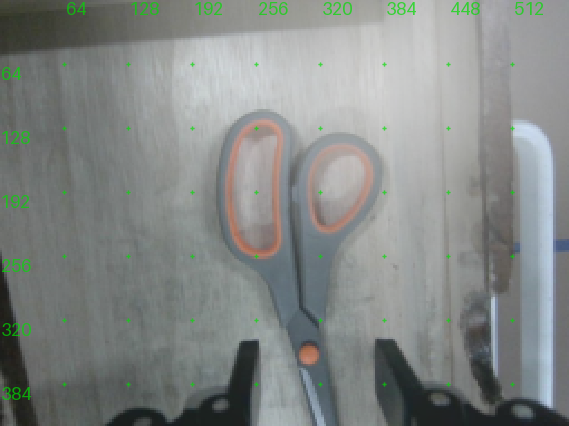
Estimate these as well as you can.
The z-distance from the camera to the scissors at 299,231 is 7.7 inches.
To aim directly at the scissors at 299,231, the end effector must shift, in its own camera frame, up.
